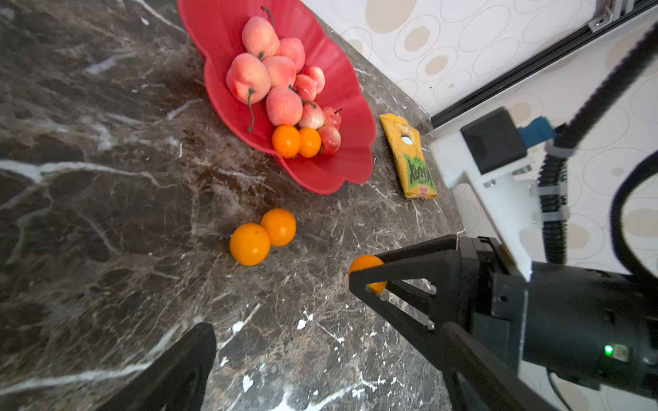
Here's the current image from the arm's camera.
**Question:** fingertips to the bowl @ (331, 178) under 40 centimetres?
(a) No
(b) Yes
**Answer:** b

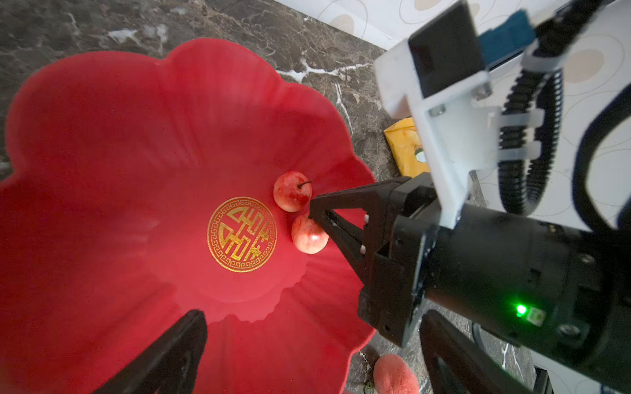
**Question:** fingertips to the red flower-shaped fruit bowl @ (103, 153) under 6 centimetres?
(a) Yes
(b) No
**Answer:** b

